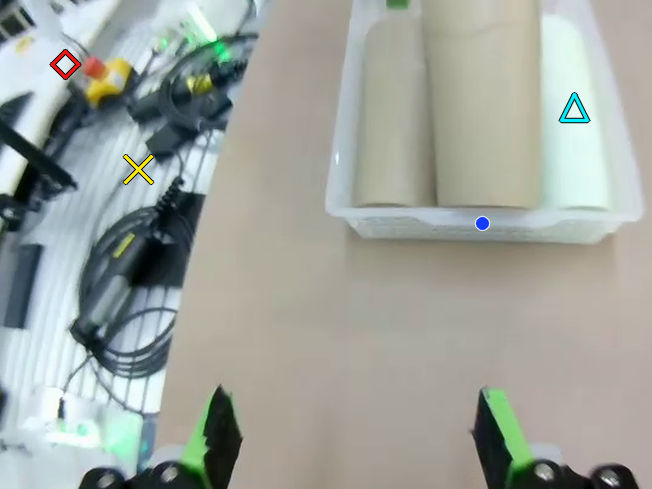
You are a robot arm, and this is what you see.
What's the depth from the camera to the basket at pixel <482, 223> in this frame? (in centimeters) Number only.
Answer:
26.8
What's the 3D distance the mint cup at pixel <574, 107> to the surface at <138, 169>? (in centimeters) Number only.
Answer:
62.5
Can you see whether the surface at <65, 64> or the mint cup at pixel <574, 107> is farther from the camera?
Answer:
surface at <65, 64>
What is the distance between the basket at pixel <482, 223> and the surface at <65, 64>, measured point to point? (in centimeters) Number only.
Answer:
95.4
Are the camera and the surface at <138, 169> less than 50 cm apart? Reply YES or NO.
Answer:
NO
